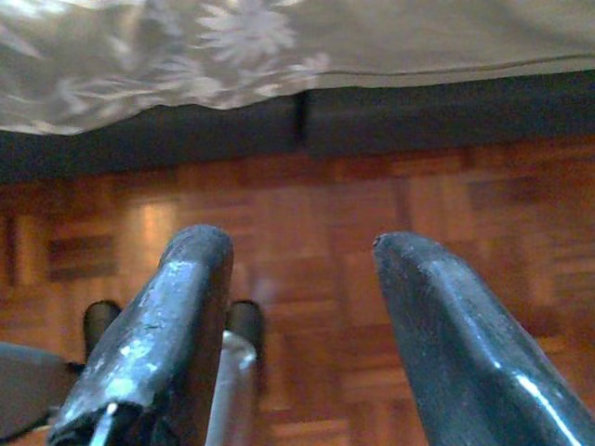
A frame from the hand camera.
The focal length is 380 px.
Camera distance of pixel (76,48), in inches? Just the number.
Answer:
11.8
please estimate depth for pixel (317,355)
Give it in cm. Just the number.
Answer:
65.0
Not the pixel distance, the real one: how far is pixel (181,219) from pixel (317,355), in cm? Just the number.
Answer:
33.9
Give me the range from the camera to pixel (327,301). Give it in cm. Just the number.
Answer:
65.8
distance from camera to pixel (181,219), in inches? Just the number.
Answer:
26.5
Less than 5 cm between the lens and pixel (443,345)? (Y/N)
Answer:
N.
